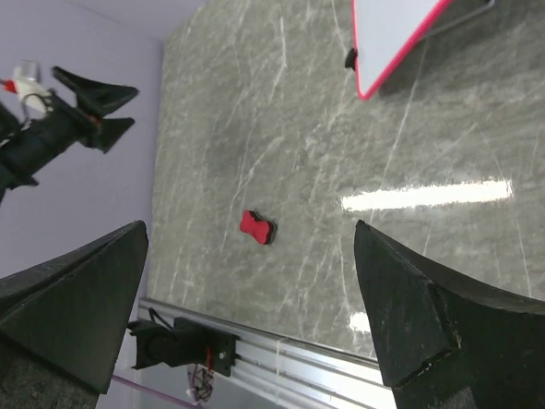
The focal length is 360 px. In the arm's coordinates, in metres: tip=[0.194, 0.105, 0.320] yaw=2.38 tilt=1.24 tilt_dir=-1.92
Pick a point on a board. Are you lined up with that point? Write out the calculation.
Board: at (396, 0)
Spot straight below the gripper: (502, 241)
Gap right in the image ≈ -0.041 m
Gap up in the image ≈ 0.239 m
Image right, in the arm's axes = (cos(yaw), sin(yaw)) = (cos(2.38), sin(2.38)) = (-0.724, 0.690)
Image up, in the arm's axes = (-sin(yaw), cos(yaw)) = (-0.690, -0.724)
Move = gap right * image right + gap up * image up = -0.041 * (-0.724, 0.690) + 0.239 * (-0.690, -0.724) = (-0.135, -0.201) m
Goal = tip + move = (0.194, 0.105) + (-0.135, -0.201) = (0.059, -0.096) m
Length of the move = sqrt((-0.135)^2 + (-0.201)^2) = 0.242 m
Lined up (within 0.02 m)? 0.242 >= 0.02, so no
